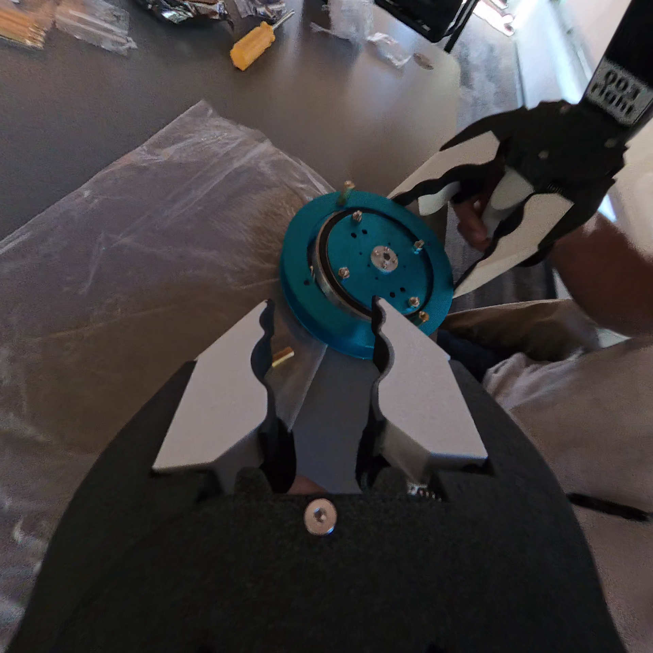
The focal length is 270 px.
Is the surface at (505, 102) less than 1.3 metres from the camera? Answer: Nope
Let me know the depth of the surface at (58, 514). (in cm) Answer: It's about 11.0 centimetres away.
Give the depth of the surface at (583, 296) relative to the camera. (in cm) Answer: 32.1 centimetres.
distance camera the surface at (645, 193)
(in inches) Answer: The surface at (645, 193) sits about 54.8 inches away.
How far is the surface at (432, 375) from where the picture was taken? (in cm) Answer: The camera is 8.6 centimetres from the surface at (432, 375).
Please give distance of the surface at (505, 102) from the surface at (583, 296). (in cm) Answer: They're about 334.5 centimetres apart.
